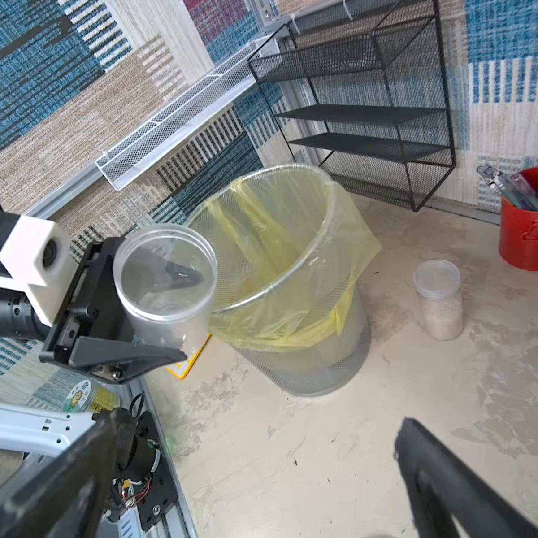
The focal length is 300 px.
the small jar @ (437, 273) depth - 41.7 cm
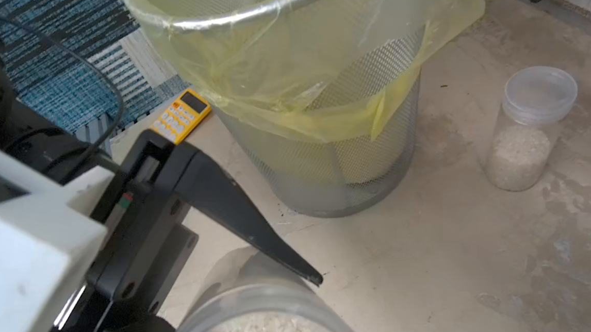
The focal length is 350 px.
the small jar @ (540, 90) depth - 31.1 cm
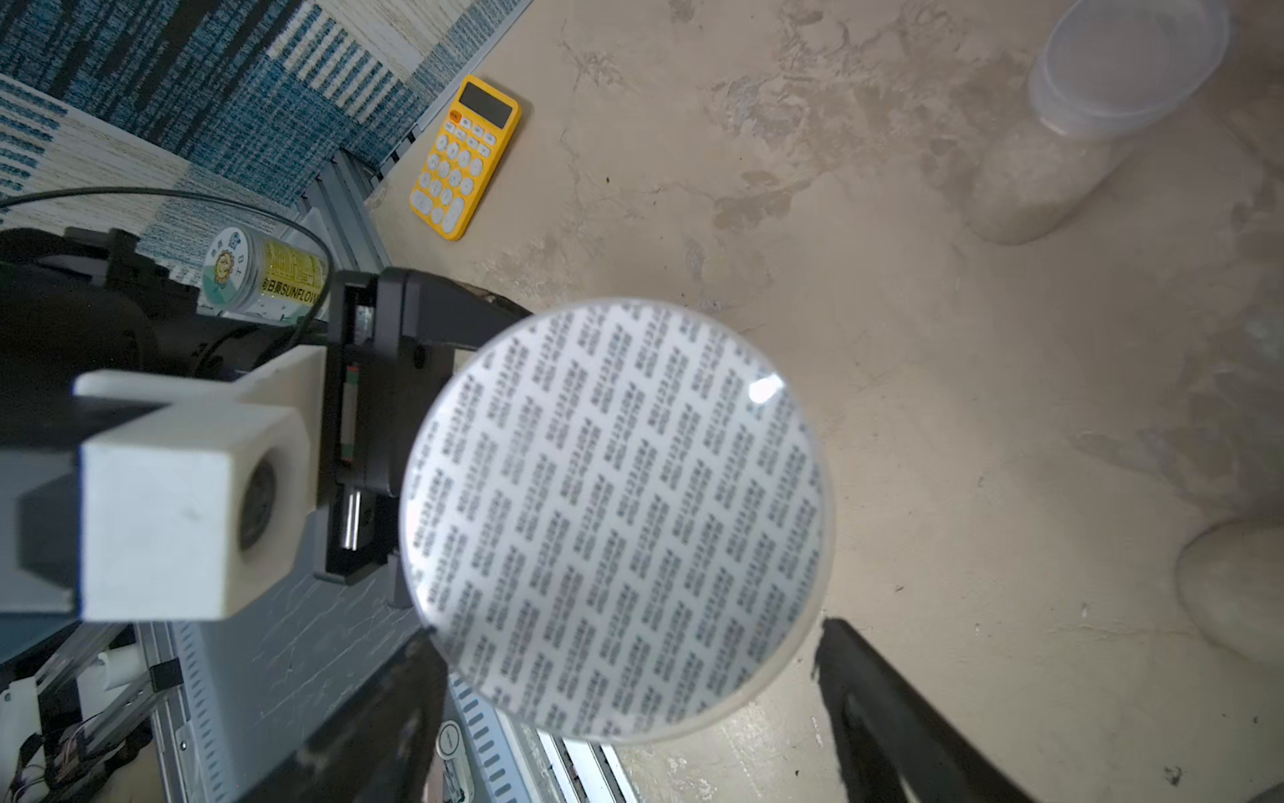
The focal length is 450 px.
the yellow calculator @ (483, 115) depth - 44.4 cm
